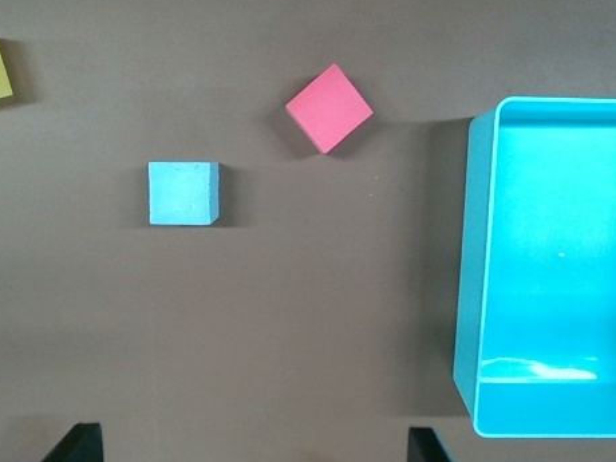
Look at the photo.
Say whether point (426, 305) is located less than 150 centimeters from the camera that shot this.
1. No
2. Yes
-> 2. Yes
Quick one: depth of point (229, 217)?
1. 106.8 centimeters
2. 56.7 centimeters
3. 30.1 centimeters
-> 2. 56.7 centimeters
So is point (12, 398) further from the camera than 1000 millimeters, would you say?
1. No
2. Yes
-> 1. No
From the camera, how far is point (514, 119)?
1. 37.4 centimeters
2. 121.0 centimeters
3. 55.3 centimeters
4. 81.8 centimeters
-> 3. 55.3 centimeters
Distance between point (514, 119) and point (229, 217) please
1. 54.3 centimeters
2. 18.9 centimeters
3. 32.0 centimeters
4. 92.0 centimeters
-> 3. 32.0 centimeters
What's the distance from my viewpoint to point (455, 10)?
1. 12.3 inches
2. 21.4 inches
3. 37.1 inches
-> 2. 21.4 inches
